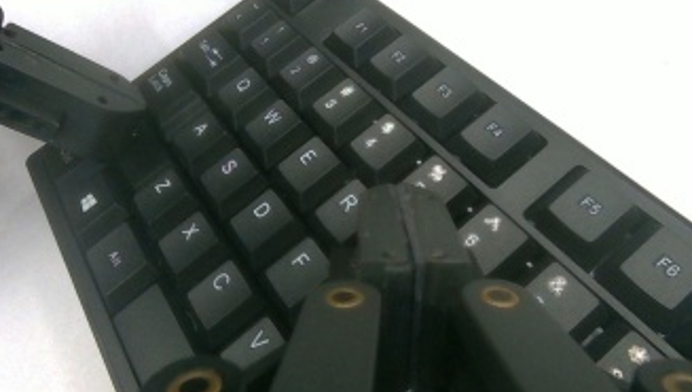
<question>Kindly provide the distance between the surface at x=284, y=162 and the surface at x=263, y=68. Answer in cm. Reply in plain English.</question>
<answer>Around 4.0cm, point to point.</answer>
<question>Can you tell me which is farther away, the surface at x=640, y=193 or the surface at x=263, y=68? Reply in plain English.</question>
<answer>My answer is the surface at x=263, y=68.</answer>
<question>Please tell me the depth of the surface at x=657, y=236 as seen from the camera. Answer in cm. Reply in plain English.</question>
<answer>9.6cm from the camera.</answer>
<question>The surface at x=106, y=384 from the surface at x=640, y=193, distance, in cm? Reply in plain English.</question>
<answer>14.8cm or so.</answer>
